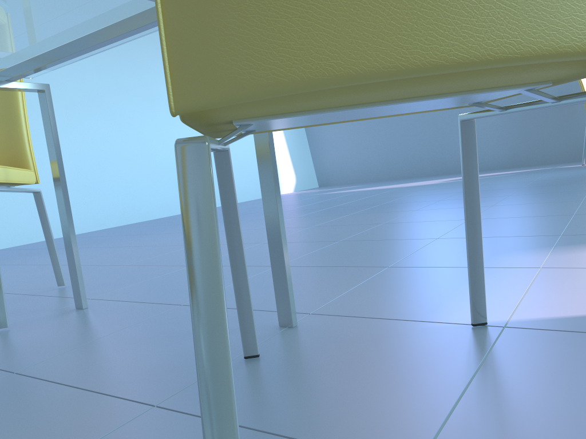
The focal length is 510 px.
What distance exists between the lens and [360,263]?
138cm

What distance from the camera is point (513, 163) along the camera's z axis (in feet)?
16.0

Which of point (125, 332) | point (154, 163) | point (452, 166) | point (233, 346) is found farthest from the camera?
point (452, 166)

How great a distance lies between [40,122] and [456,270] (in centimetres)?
320

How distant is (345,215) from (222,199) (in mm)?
1914

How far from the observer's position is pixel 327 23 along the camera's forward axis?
0.33m

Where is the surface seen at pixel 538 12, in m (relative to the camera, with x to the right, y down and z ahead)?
(0.16, -0.14, 0.34)

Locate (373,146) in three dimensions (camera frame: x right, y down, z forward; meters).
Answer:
(0.89, -0.81, 5.64)

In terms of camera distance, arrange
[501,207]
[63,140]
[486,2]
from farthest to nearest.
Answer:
[63,140], [501,207], [486,2]

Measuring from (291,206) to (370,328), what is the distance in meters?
2.83

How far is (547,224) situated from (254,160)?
384cm

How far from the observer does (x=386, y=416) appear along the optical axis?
56cm

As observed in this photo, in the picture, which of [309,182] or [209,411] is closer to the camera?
[209,411]

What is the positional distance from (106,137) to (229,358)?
3838 mm

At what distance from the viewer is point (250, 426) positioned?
58cm

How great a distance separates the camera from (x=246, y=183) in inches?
200

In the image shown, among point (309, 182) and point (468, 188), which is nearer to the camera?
point (468, 188)

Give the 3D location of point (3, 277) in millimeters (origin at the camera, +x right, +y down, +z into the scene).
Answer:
(-1131, 227, 1980)

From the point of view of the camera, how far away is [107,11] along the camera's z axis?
842 millimetres

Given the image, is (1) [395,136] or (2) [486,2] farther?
(1) [395,136]

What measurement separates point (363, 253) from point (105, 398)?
3.14ft

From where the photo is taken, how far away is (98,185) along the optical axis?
3782mm

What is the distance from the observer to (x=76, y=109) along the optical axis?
367cm
